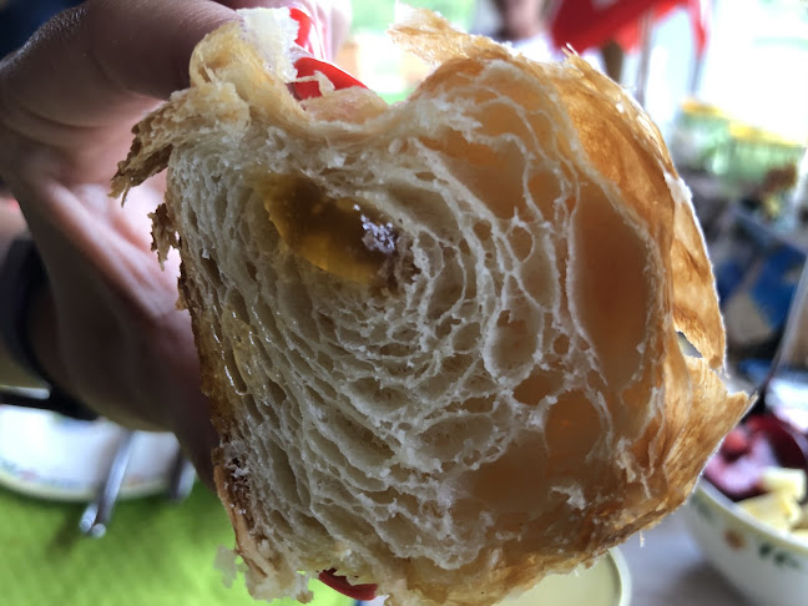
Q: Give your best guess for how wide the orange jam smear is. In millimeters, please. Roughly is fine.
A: 10 mm
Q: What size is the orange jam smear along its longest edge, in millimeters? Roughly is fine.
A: 20 mm
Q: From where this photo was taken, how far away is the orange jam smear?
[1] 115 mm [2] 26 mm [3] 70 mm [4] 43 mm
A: 1
